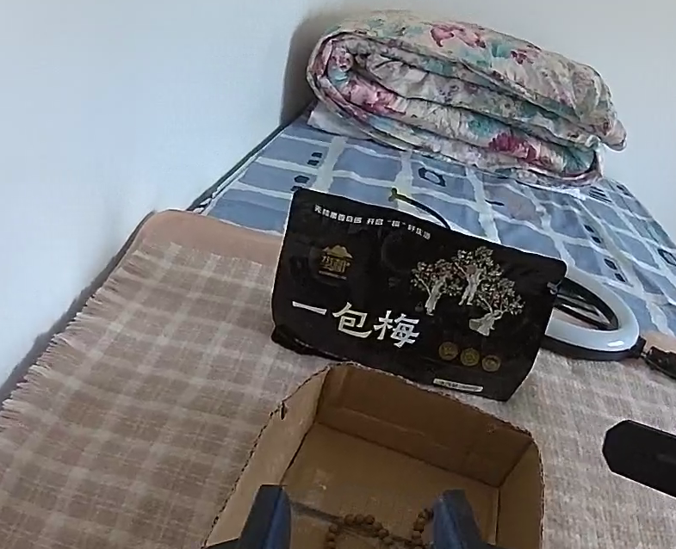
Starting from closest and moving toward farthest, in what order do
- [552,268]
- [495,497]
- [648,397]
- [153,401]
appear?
1. [495,497]
2. [153,401]
3. [552,268]
4. [648,397]

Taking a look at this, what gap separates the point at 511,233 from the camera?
90.2cm

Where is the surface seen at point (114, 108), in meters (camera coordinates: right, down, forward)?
(-0.218, -0.170, 0.474)

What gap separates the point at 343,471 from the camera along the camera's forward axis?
35.6 centimetres

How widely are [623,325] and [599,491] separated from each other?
0.303 meters

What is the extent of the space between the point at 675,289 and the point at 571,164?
1.345ft

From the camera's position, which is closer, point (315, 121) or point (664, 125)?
point (315, 121)

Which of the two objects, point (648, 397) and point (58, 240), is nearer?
point (58, 240)

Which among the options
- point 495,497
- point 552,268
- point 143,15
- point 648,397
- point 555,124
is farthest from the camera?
point 555,124

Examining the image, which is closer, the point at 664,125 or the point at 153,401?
the point at 153,401

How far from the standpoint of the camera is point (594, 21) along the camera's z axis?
138.9cm

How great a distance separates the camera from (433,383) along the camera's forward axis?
46.6 cm

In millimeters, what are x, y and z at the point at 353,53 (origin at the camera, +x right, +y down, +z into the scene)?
(30, -490, 1103)

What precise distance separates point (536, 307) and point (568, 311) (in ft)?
0.848

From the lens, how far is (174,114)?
62.3 cm

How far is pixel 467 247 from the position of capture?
42.1 cm

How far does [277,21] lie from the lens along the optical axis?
3.051ft

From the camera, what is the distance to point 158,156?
0.613 meters

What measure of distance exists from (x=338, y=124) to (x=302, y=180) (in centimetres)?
32.1

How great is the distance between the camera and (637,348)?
0.595 m

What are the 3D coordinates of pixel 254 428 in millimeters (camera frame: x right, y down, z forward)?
(-64, 114, 386)

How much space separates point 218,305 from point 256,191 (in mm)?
365

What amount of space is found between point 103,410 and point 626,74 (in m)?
1.714
